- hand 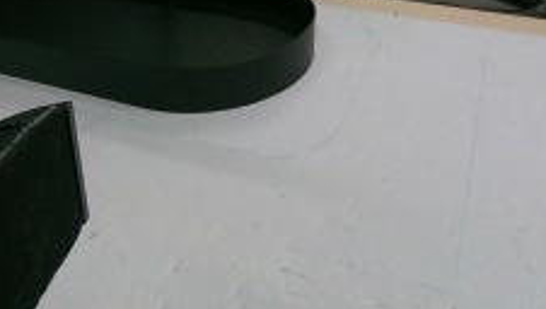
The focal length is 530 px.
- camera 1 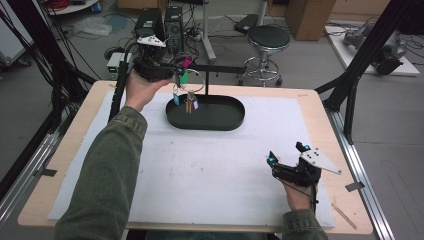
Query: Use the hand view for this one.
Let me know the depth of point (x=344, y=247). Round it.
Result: 23 centimeters or so.
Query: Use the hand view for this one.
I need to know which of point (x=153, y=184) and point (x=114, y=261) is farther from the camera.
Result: Point (x=153, y=184) is farther.
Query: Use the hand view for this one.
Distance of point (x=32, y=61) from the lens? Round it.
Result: Its depth is about 32 centimeters.
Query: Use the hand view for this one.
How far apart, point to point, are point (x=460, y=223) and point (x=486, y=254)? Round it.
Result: Estimated: 2 centimeters.
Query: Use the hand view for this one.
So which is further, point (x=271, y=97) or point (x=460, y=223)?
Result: Point (x=271, y=97), by depth.
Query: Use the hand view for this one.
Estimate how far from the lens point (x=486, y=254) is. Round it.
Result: Point (x=486, y=254) sits about 22 centimeters away.
